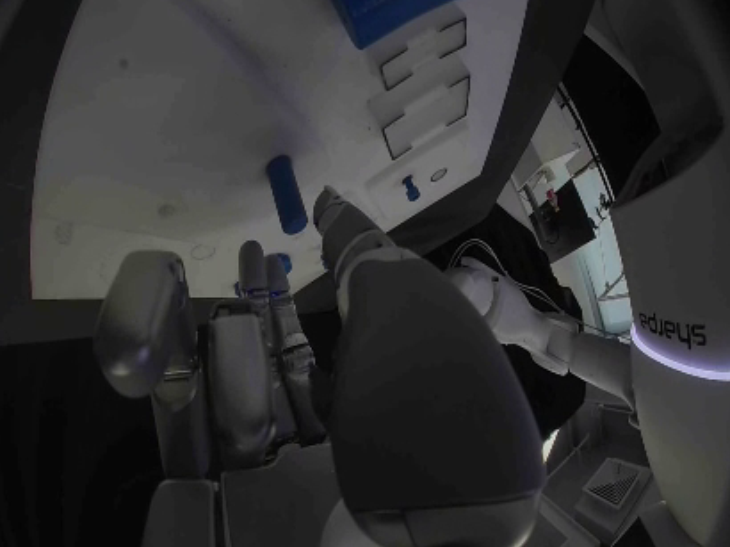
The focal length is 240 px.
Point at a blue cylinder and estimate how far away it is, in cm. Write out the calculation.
Location: (285, 189)
Edge pixels: (276, 157), (297, 232)
Size in pixels = √((297 - 276)² + (232 - 157)²) = 78 px
Actual size ≈ 4.0 cm
Distance = focal length × actual size / size in pixels = 240 × 4.0 / 78 = 12.3 cm
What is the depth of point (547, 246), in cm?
134.4
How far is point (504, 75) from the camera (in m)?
0.14
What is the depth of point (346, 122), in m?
0.14
